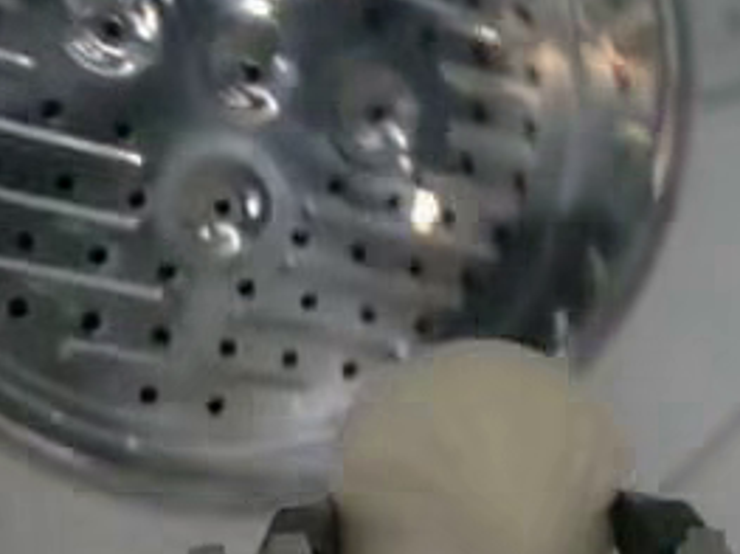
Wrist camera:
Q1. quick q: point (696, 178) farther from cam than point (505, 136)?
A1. Yes

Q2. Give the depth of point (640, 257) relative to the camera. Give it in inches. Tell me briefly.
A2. Roughly 12.9 inches.

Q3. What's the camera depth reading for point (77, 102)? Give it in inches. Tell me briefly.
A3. About 13.1 inches.

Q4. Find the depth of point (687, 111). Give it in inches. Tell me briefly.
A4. Maybe 13.2 inches.

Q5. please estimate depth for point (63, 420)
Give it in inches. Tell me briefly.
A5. Looks like 13.1 inches.

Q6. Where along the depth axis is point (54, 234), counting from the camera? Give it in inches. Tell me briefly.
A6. Point (54, 234) sits about 13.1 inches away.

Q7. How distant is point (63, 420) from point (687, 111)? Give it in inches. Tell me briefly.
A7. About 9.9 inches.

